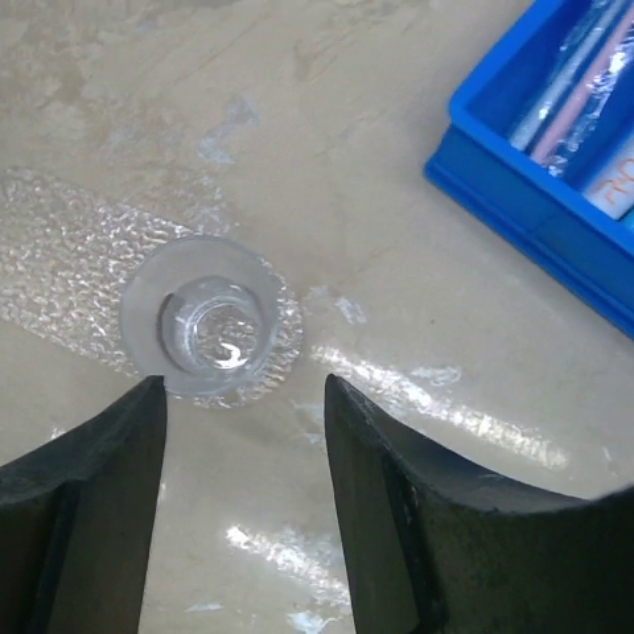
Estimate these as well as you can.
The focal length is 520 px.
### How far left or right of the fingertips is the blue bin located at (540, 211) (cm)? Return JSON. Count right as positive.
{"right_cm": 17.6}

### Approach-axis distance from fingertips to the blue bin located at (540, 211), please. Report lengths in cm. Return JSON.
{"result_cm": 17.0}

